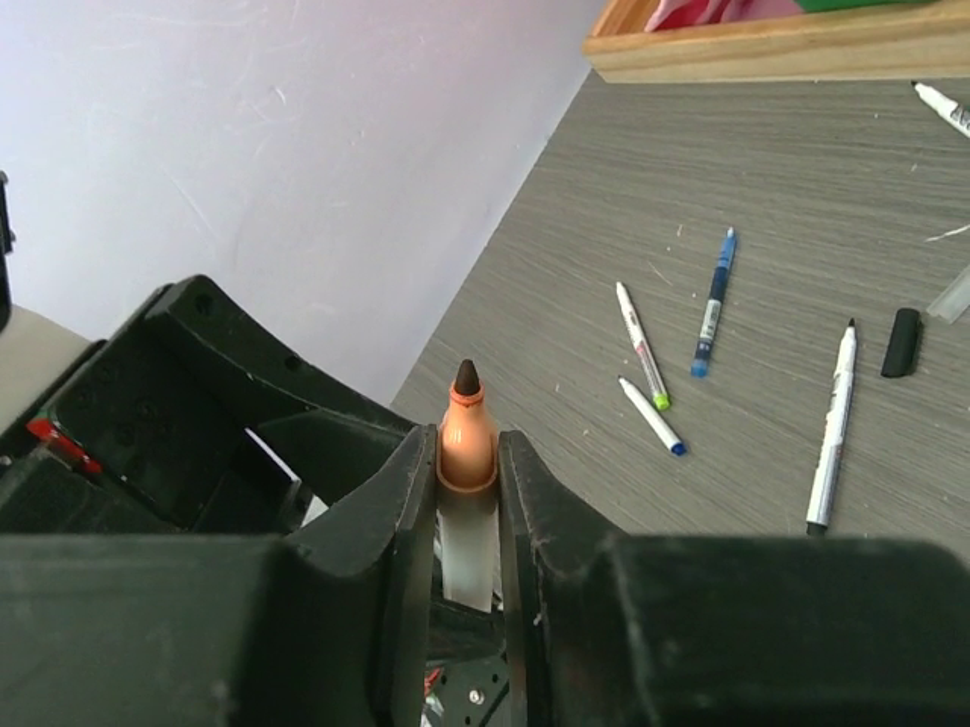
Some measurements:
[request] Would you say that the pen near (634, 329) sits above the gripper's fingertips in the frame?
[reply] Yep.
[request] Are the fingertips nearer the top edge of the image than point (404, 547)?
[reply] Yep.
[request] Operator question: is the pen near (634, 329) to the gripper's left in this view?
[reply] nope
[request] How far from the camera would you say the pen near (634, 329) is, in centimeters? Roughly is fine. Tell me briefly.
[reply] Roughly 48 cm.
